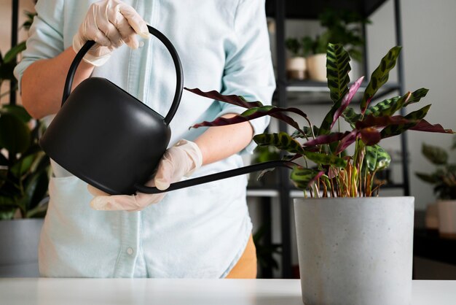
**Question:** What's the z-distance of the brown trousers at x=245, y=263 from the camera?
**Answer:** approx. 1.31 metres

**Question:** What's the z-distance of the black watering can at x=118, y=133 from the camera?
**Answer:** approx. 0.90 metres

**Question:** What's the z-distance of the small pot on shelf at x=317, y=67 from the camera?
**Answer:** approx. 2.56 metres

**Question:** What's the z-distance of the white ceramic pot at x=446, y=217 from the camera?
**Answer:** approx. 2.26 metres

